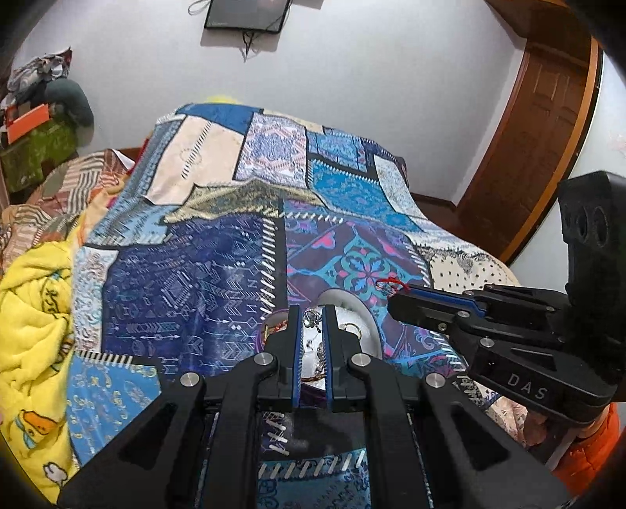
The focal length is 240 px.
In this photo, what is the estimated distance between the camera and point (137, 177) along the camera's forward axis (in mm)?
362

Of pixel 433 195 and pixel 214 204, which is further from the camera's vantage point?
pixel 433 195

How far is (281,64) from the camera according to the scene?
1012mm

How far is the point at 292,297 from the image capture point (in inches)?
8.98

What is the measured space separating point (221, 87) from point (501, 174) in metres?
2.144

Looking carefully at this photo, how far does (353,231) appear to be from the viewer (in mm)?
312

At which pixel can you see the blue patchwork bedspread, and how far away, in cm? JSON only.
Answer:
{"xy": [188, 274], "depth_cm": 19.9}

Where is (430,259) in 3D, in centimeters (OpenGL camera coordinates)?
(17.2, -1.1, -32.5)

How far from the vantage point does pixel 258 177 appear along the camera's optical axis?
46.9 centimetres

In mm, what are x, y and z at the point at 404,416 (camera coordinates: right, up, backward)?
(25, -45, -51)

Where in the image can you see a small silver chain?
(312,316)

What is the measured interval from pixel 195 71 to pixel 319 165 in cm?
103.3

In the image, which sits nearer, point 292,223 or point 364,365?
point 364,365

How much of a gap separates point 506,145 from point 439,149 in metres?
0.660

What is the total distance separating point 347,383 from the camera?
70 mm

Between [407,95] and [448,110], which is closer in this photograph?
[407,95]

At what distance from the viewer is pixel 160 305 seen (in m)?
0.181

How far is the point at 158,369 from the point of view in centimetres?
16.1

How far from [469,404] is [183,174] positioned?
19.98 inches
